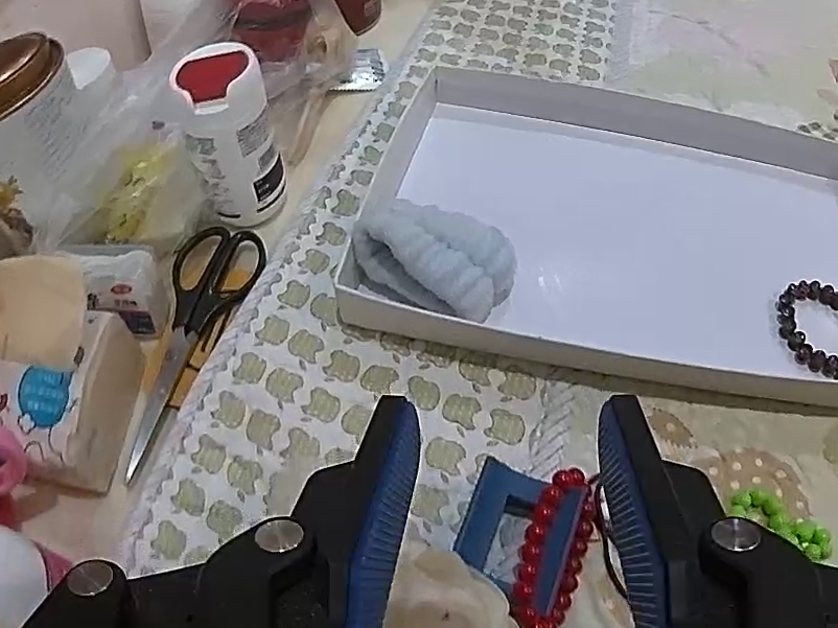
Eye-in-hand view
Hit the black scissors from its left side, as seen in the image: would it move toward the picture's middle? yes
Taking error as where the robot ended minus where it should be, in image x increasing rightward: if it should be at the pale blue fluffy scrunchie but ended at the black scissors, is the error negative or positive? negative
